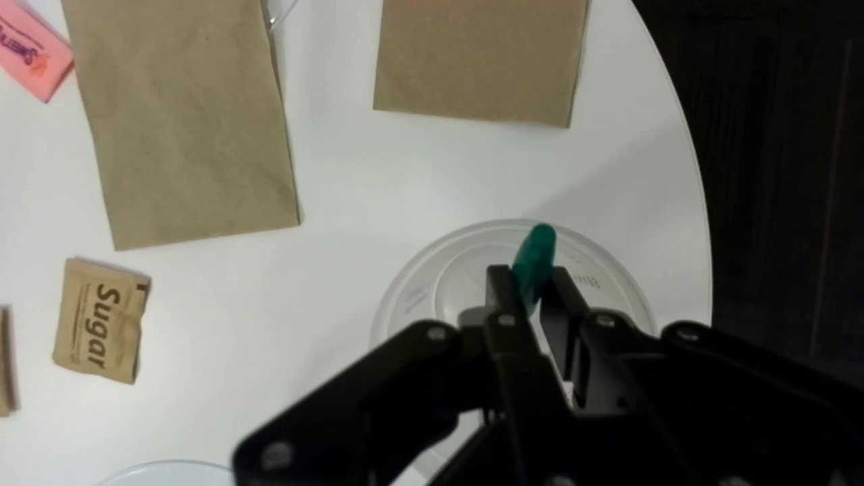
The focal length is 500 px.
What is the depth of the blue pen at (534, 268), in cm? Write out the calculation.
Actual size ≈ 1.3 cm
Edge pixels: (515, 258), (550, 276)
Size in pixels = √((550 − 515)² + (276 − 258)²) = 39 px
Distance from the camera = focal length × actual size ÷ size in pixels = 500 × 1.3 ÷ 39 = 16.7 cm
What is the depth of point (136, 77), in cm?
26.6
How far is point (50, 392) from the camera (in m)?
0.282
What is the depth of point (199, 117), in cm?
26.7
